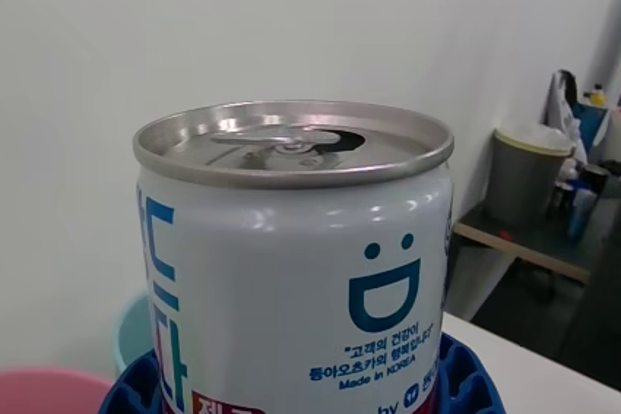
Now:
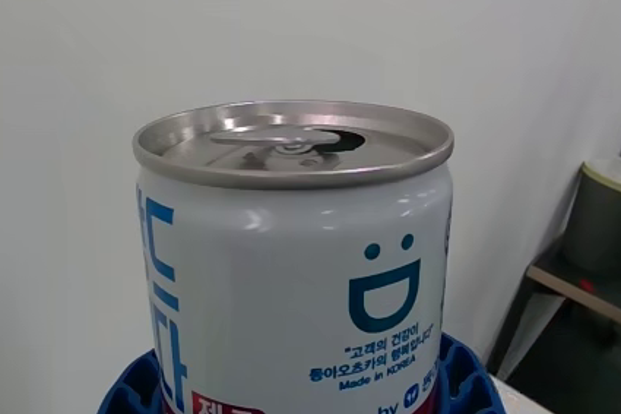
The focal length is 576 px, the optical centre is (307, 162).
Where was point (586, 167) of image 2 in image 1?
[497, 132]
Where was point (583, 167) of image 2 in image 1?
[495, 133]
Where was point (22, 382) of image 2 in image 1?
[27, 251]
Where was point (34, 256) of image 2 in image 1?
[29, 161]
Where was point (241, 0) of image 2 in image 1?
out of view
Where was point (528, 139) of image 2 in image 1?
[425, 103]
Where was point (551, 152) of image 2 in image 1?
[454, 117]
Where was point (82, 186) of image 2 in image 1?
[57, 116]
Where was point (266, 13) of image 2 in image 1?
[171, 1]
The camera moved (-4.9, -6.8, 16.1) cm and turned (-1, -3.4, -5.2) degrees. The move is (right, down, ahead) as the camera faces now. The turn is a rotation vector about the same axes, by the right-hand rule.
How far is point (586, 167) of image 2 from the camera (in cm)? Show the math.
Match in image 1: (497, 132)
Lens distortion: small
Without the rotation = (497, 132) rotated by (1, 3.4, 5.2) degrees = (538, 140)
Parallax in x = 538 - 586 = -48 px
Pixels from centre = 538 - 307 = 231 px
Depth = (focal length * move right - pixels from centre * move ahead) / parallax = (576 * (-4.9) - 231 * 16.1) / (-48) = (-2822.4 - 3719.1) / (-48) = -6541.5 / (-48) = 136.3 cm
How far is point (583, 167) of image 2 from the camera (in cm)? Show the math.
Match in image 1: (495, 133)
Lens distortion: small
Without the rotation = (495, 133) rotated by (1, 3.4, 5.2) degrees = (536, 141)
Parallax in x = 536 - 583 = -47 px
Pixels from centre = 536 - 307 = 229 px
Depth = (focal length * move right - pixels from centre * move ahead) / parallax = (576 * (-4.9) - 229 * 16.1) / (-47) = (-2822.4 - 3686.9) / (-47) = -6509.3 / (-47) = 138.5 cm
